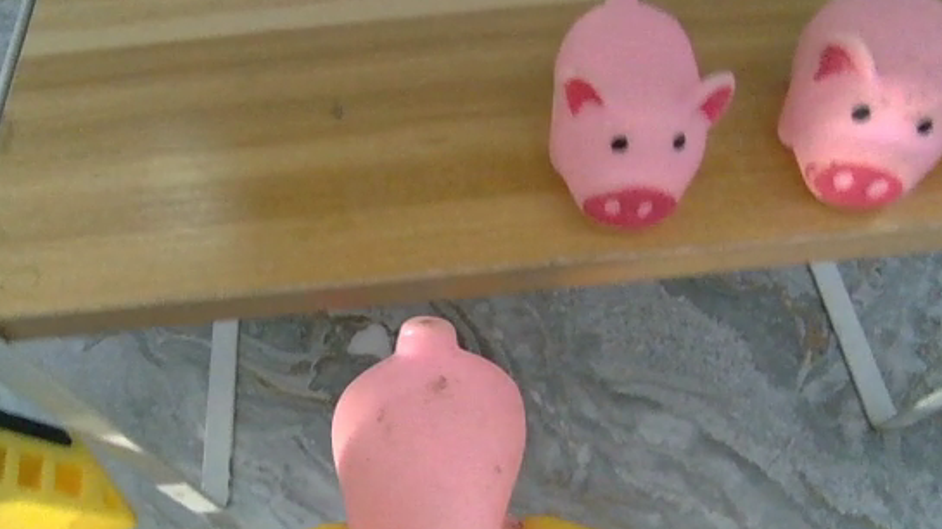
Operator: Is the shelved pig near (633, 116)'s width under 7 cm? Format: JSON
Robot: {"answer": true}
Operator: Nearer to camera: the shelf near (308, 180), or the shelved pig near (633, 116)? Format: JSON
Robot: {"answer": "shelved pig"}
Operator: Estimate the camera's range to the pink pig near (426, 490). (in cm) Format: JSON
Robot: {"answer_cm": 7.5}
